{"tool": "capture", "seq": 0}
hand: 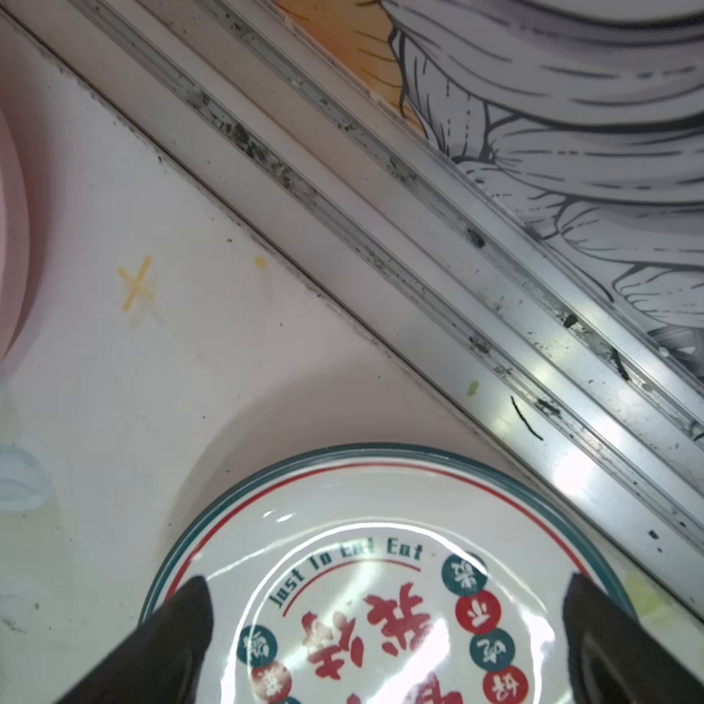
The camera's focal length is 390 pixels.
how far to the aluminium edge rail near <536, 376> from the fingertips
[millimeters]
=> 114
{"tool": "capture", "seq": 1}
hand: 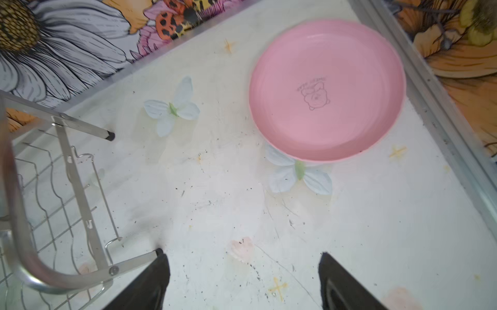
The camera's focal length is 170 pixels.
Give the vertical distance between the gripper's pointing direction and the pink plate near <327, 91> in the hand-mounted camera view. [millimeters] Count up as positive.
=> 61
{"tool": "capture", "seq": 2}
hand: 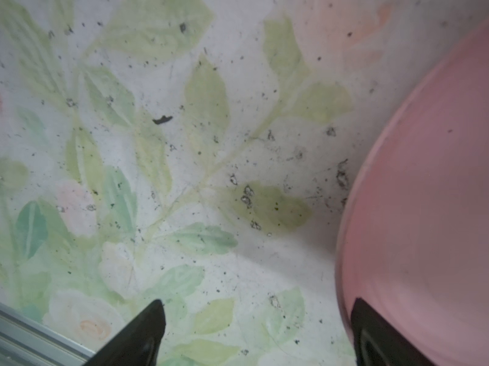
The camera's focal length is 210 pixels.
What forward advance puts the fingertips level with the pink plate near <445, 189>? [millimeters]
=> 21
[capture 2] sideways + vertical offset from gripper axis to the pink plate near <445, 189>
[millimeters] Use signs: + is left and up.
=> (-86, 47)
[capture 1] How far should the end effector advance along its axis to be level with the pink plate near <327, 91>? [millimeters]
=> 217
